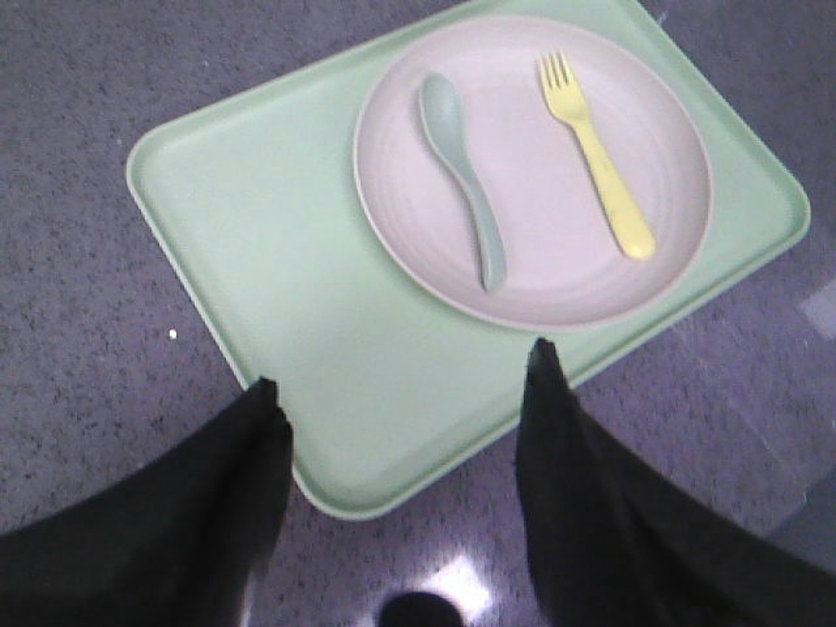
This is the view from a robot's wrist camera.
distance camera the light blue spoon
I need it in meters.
0.421 metres.

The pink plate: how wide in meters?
0.224 metres.

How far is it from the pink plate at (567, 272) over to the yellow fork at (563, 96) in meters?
0.131 metres.

